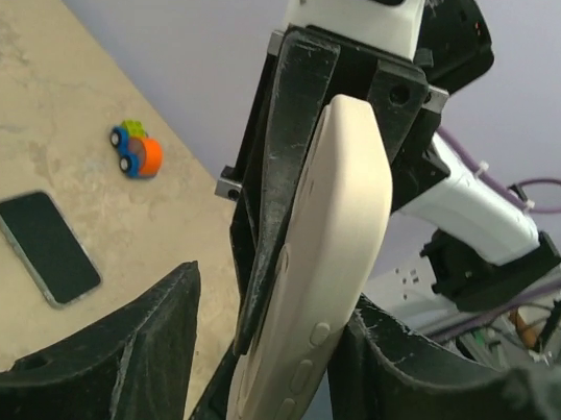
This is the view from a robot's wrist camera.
Would the phone go between two walls 10 cm apart?
(A) Yes
(B) No
-> A
How long do you think the phone is?
(A) 6 cm
(B) 9 cm
(C) 3 cm
(D) 15 cm
-> D
